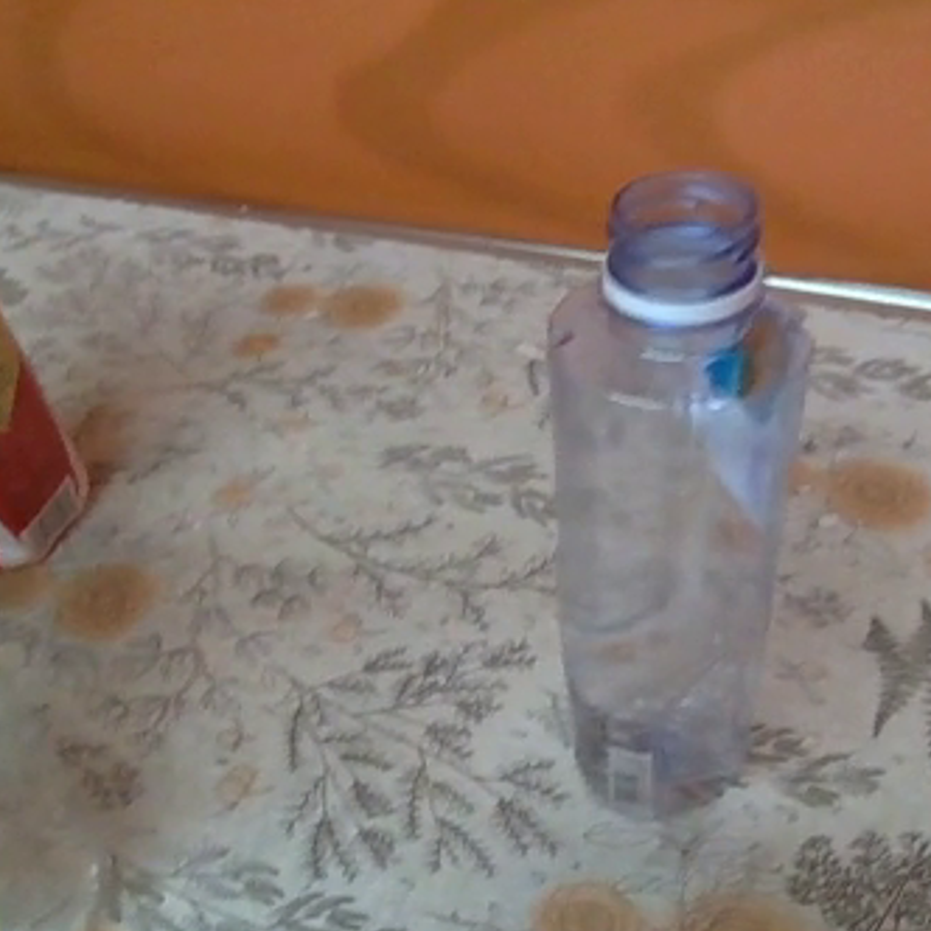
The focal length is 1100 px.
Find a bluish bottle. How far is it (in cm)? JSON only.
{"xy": [674, 506], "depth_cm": 22.9}
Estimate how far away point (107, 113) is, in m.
0.65
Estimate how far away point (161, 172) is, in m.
0.67
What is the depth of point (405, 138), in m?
0.58
